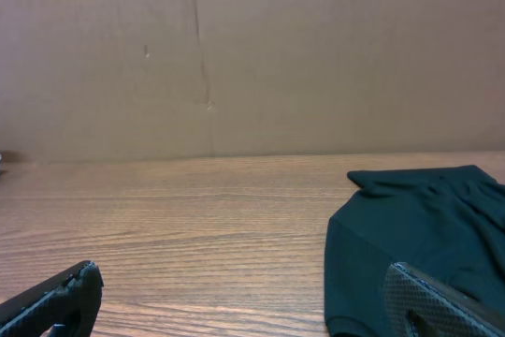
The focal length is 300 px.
> Does reaching the black cloth near (x=437, y=219) mean moving the hand left or right?
right
> How far ahead along the tool axis is the black cloth near (x=437, y=219) from the TCP (millimetres)? Digits only.
259
